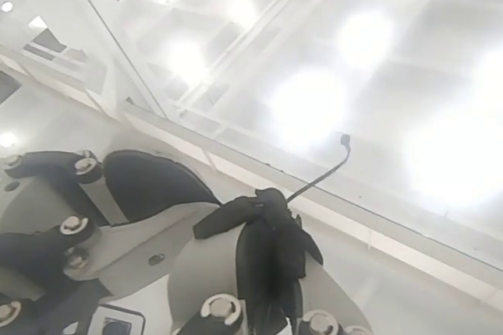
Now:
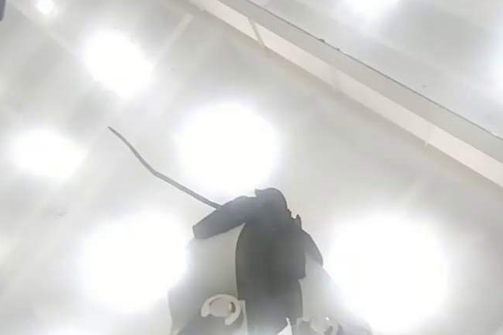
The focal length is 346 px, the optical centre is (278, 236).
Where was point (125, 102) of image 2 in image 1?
hidden
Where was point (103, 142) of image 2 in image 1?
hidden
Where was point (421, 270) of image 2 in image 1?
out of view
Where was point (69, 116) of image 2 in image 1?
hidden
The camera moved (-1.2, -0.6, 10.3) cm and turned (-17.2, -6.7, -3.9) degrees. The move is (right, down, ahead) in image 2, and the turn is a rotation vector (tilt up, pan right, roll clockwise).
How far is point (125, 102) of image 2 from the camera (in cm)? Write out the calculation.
In image 1: hidden, so can't triangulate
Depth ≈ 467.3 cm
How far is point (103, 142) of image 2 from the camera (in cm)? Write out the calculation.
In image 1: hidden, so can't triangulate
Depth ≈ 454.5 cm
